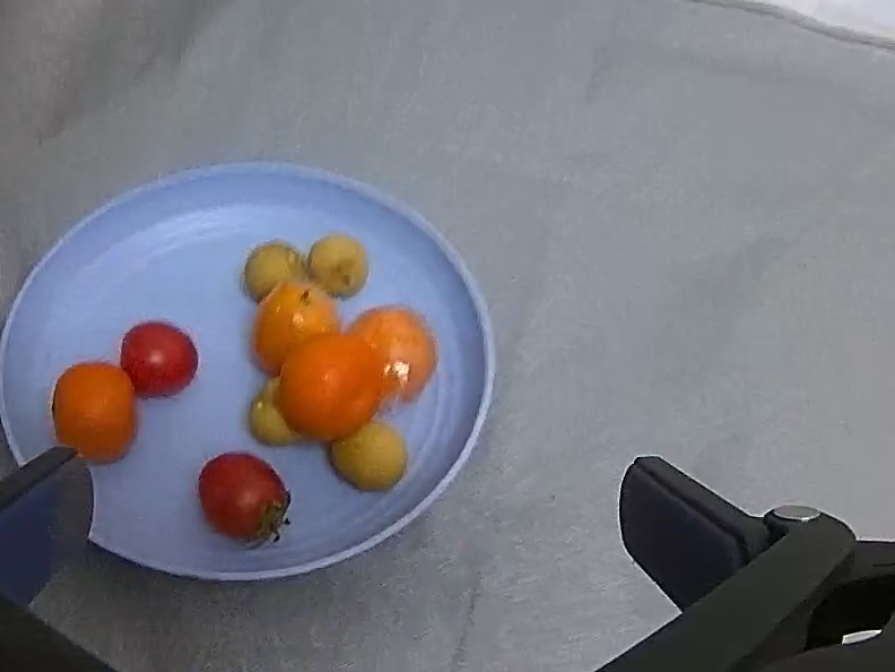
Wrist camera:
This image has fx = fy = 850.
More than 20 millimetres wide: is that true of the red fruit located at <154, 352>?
Yes
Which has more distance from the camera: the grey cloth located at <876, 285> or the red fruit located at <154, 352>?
The grey cloth
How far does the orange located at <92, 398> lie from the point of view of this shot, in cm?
~30.0 centimetres
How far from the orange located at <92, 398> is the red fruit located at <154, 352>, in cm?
~3.5 centimetres
